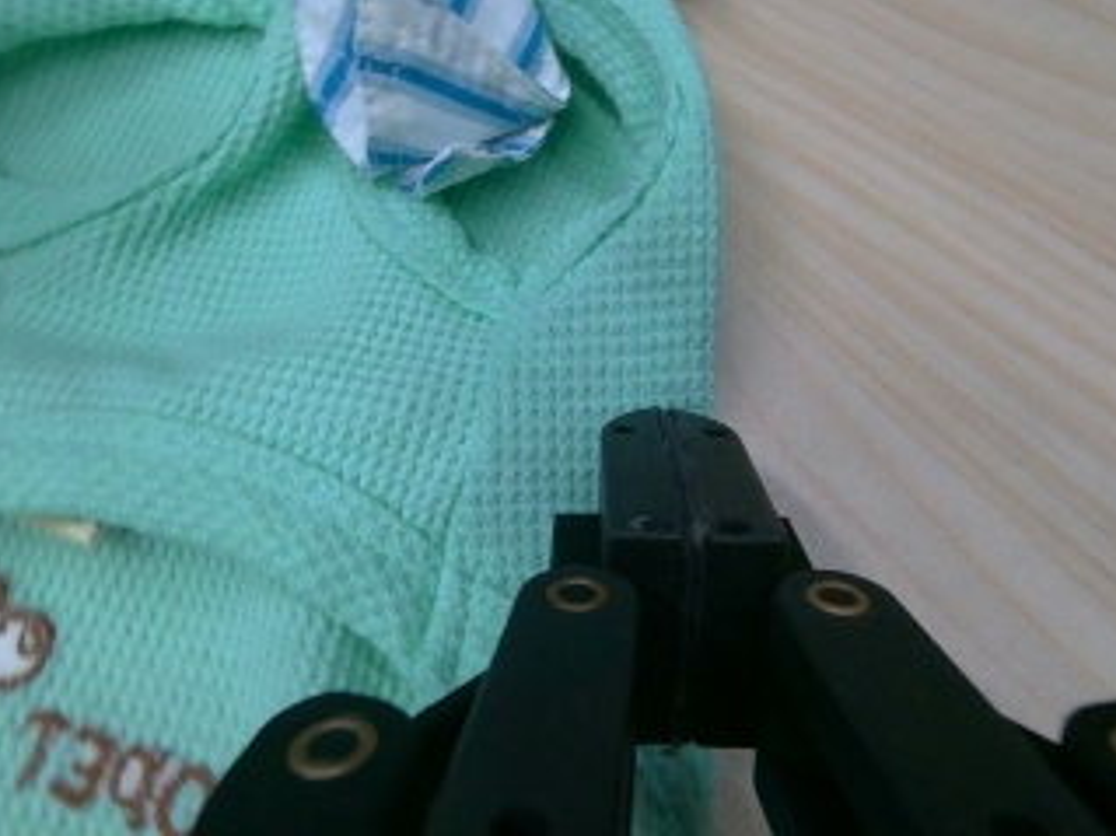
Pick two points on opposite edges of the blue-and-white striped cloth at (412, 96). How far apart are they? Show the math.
Real size ≈ 4.0 cm
Edge pixels: (313, 96), (564, 96)
Apparent size = 564 − 313 = 251 px
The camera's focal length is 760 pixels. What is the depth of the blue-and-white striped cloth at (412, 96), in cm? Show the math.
Depth = focal length × real size ÷ apparent size = 760 × 4.0 ÷ 251 = 12.1 cm
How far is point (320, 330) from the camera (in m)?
0.105
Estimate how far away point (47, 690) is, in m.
0.084
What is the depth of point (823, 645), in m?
0.062
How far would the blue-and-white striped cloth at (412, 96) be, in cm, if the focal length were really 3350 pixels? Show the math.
Depth = focal length × real size ÷ apparent size = 3350 × 4.0 ÷ 251 = 53.4 cm
